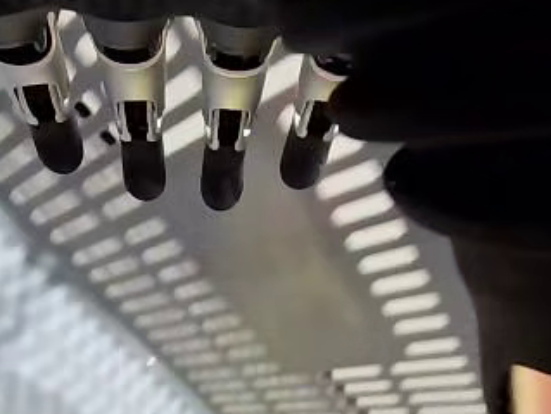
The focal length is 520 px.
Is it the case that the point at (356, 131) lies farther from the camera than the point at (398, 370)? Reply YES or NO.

NO.

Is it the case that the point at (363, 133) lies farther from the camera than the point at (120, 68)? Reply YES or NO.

NO.

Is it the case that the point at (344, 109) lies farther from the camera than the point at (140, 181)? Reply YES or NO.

NO.

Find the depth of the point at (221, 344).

31.2 cm.

